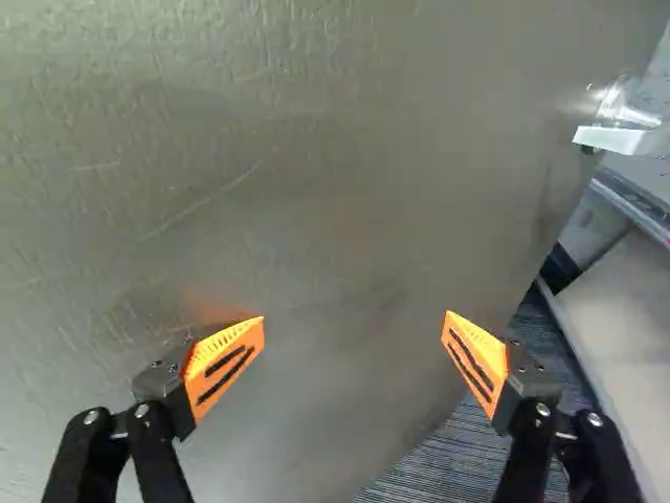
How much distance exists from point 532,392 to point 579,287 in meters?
1.486

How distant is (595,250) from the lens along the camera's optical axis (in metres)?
1.305

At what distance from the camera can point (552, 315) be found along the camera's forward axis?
1262 millimetres

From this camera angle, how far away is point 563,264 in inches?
60.63

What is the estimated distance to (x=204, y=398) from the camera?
12.7 centimetres

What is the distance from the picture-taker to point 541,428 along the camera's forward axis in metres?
0.095

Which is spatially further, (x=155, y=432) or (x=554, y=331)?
(x=554, y=331)

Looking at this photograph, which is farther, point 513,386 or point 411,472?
point 411,472

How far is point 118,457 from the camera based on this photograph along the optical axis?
0.098 meters

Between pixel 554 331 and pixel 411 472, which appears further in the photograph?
pixel 554 331

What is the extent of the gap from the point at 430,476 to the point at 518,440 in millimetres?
962

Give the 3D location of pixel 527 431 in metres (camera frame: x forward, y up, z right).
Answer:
(0.095, -0.065, 0.071)

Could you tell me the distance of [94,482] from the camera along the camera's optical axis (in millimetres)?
78

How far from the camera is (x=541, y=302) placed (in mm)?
1338

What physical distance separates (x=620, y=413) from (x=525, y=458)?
128.5 cm

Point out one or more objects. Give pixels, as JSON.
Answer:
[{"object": "handle", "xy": [617, 135]}]

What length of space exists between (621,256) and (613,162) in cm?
37.7

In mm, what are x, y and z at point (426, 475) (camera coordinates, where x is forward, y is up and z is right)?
(797, -687, 267)
